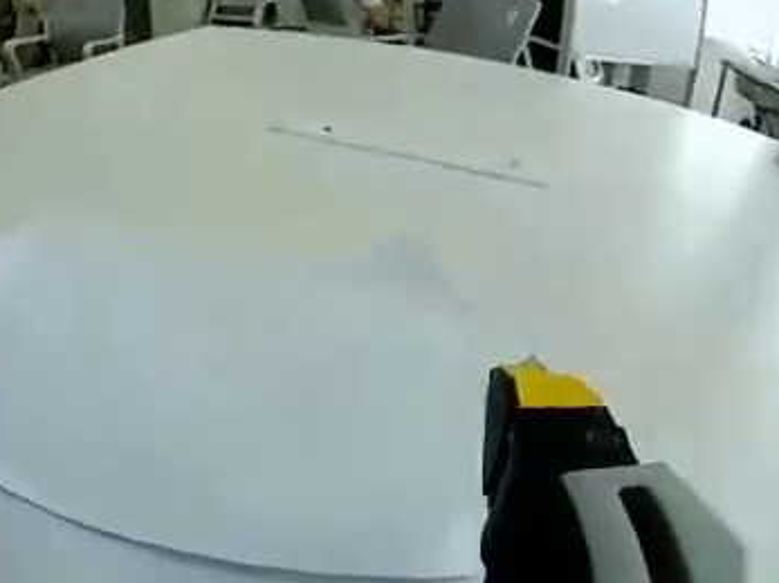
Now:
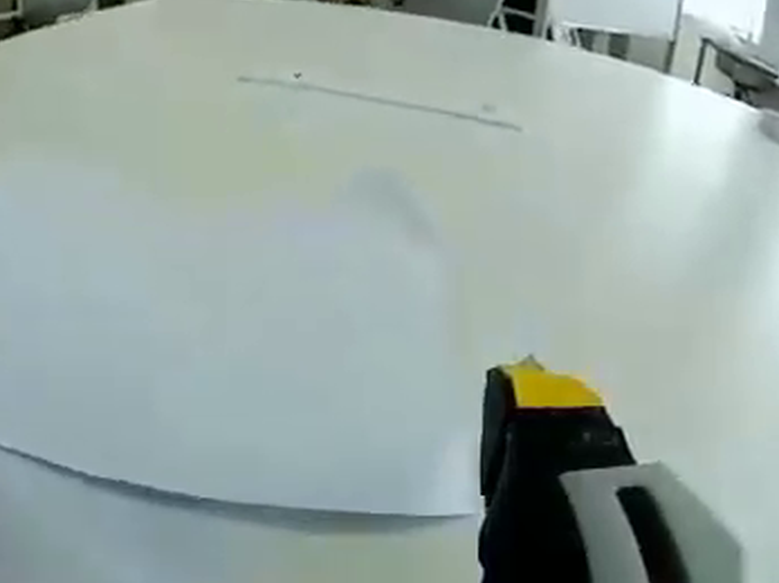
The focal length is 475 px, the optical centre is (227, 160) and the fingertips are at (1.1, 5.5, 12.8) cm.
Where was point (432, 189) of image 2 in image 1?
[454, 252]
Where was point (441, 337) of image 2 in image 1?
[455, 407]
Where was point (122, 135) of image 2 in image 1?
[154, 195]
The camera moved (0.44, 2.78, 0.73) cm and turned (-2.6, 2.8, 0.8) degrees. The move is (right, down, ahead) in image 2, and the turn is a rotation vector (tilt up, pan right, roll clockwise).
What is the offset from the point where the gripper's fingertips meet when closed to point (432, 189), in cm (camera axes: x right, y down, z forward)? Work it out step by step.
Same point in image 1: (454, 252)
Lens distortion: too large to triangulate
Depth ≈ 28.3 cm
Right of the camera ≈ 13.1 cm
Down from the camera ≈ 1.8 cm
From the fingertips = (right, down, depth) − fingertips = (13.1, 1.8, 28.3) − (1.1, 5.5, 12.8) = (12.0, -3.7, 15.5) cm
Between the fingers? no
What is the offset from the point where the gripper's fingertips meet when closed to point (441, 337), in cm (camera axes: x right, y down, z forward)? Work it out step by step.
Same point in image 1: (455, 407)
Lens distortion: too large to triangulate
Depth ≈ 17.4 cm
Right of the camera ≈ 8.9 cm
Down from the camera ≈ 7.4 cm
From the fingertips = (right, down, depth) − fingertips = (8.9, 7.4, 17.4) − (1.1, 5.5, 12.8) = (7.8, 1.9, 4.6) cm
Between the fingers? no
